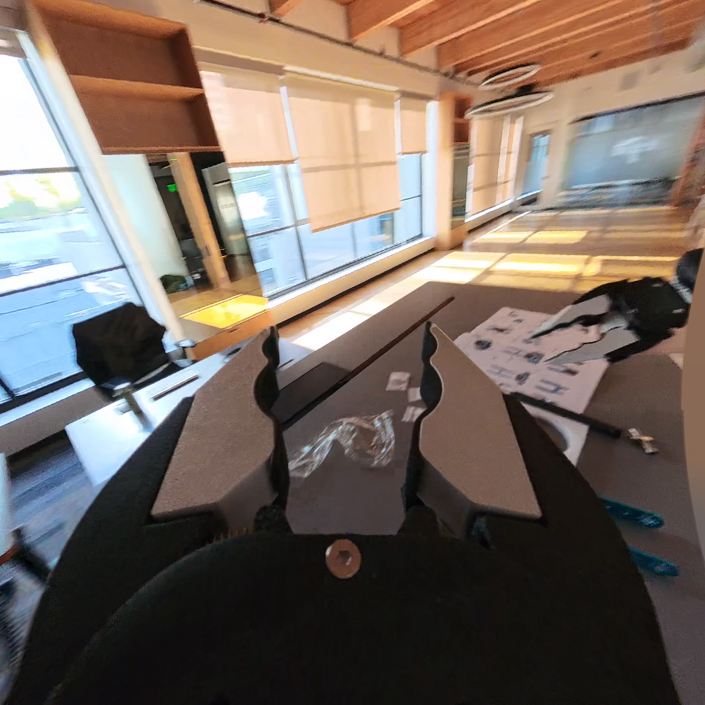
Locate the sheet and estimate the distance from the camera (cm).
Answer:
(515, 366), 62.5 cm

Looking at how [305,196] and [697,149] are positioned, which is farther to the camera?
[697,149]

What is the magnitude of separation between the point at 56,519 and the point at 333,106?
502.9 centimetres

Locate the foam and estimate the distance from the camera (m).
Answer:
(568,438), 0.447 m

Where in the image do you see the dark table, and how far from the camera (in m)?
(343, 496), 0.421 m

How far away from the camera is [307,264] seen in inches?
178.74

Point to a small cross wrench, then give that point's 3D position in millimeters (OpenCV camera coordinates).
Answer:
(644, 439), at (423, 126, 428)

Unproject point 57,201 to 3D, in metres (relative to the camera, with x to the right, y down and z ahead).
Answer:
(-2.414, -1.232, 2.417)

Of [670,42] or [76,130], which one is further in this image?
[670,42]

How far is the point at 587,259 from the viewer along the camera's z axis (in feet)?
15.46

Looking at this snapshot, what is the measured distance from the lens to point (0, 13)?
184.5cm

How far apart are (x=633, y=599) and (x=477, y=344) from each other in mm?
709

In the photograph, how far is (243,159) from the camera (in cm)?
323.3

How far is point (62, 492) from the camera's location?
78.81 inches

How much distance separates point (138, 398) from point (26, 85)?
2.52m

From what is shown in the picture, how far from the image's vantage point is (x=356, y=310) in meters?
4.27

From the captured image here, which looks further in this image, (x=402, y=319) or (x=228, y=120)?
(x=228, y=120)

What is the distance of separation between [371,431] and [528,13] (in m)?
6.70

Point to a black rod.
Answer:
(564, 412)

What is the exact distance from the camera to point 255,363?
10.5 cm

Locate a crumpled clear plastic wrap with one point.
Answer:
(343,438)

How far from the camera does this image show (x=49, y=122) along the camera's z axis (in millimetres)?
2276

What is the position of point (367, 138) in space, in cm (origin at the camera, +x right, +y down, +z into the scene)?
(22.7, -325.2, 450.5)
